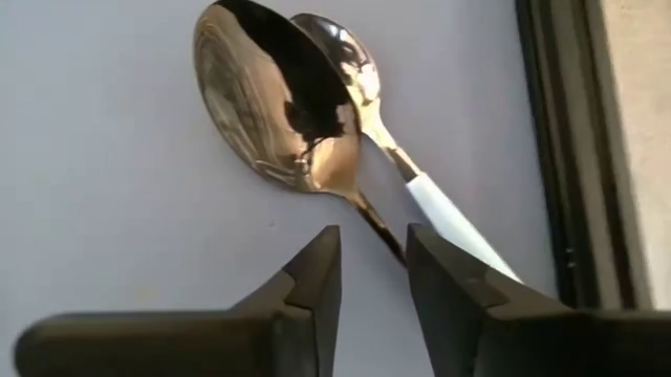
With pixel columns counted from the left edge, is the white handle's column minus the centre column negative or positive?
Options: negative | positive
positive
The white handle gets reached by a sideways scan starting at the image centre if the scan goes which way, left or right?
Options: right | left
right
